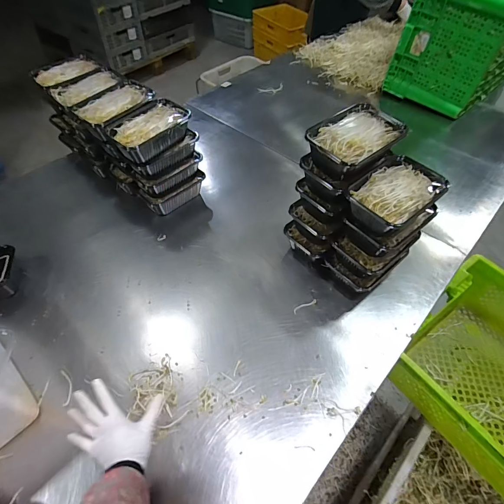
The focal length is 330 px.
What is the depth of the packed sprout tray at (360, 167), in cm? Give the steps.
Edges: (319, 169), (388, 115)
Physical size ≈ 16.8 cm
Size in the image = √((388 - 319)² + (169 - 115)²) = 88 px
Distance from the camera = focal length × physical size / size in the image = 330 × 16.8 / 88 = 63.0 cm
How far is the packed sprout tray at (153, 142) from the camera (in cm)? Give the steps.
Edges: (121, 154), (188, 109)
Physical size ≈ 18.8 cm
Size in the image = √((188 - 121)² + (154 - 109)²) = 81 px
Distance from the camera = focal length × physical size / size in the image = 330 × 18.8 / 81 = 76.6 cm
